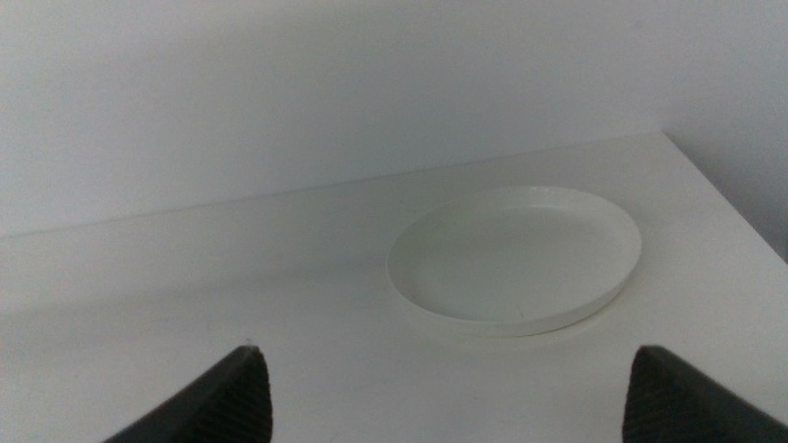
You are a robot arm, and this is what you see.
**Looking down the gripper's axis, how far ahead of the tips is the white bowl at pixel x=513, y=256?**
approx. 32.0 cm

**does the gripper need to shift left to line up with the white bowl
Answer yes or no.**
no

